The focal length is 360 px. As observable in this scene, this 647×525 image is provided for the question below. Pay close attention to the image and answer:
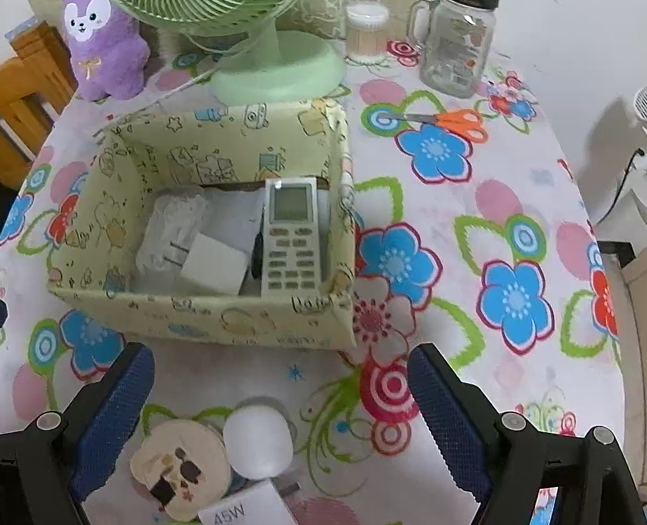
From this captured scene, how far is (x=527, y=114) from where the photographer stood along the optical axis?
0.38 metres

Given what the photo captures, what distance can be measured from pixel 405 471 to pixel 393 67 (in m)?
0.45

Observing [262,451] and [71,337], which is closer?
[262,451]

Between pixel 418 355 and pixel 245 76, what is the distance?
15.30 inches

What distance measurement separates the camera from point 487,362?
0.25 metres

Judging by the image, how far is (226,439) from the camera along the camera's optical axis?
0.726 ft

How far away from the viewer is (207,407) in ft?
0.80

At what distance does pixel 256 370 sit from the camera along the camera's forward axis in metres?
0.26

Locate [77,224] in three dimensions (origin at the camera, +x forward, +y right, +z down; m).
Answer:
(0.208, -0.174, -0.026)

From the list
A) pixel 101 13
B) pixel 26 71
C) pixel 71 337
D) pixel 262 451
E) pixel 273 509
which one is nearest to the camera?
pixel 273 509

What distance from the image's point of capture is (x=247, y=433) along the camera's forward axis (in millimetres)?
222

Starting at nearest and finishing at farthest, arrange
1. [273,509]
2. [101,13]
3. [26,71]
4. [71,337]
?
1. [273,509]
2. [71,337]
3. [101,13]
4. [26,71]

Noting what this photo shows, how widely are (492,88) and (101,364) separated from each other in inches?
21.61

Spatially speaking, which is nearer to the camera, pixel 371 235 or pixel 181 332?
pixel 181 332

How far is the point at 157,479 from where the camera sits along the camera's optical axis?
20.9cm

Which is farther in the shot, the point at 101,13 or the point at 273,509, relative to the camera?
the point at 101,13

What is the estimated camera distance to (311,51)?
15.66 inches

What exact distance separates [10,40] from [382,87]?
2.126 ft

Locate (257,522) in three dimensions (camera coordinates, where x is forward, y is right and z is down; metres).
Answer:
(0.182, -0.037, 0.169)

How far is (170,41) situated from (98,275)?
420mm

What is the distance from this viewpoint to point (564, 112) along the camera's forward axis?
1.776 feet

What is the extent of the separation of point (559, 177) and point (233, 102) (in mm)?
392

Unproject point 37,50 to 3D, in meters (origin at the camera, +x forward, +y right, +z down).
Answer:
(0.348, -0.443, -0.340)
